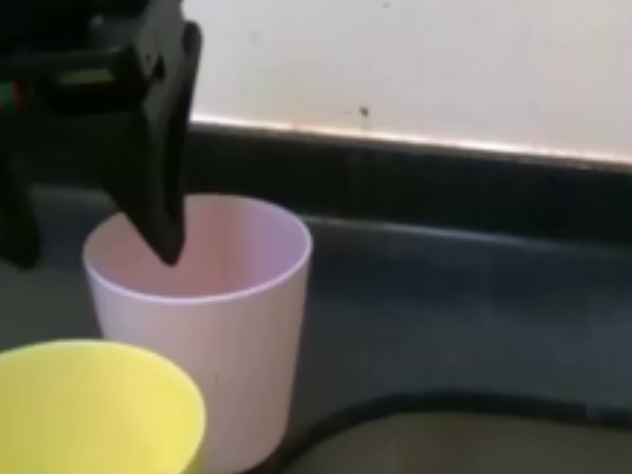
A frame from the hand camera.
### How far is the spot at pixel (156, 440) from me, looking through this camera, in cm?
27cm

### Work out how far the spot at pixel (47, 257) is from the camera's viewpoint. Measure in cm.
48cm

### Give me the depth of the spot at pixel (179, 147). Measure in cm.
31cm

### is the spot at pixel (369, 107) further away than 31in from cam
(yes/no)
no

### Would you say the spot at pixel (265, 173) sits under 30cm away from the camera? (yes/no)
no

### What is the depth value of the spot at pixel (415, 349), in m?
0.41m

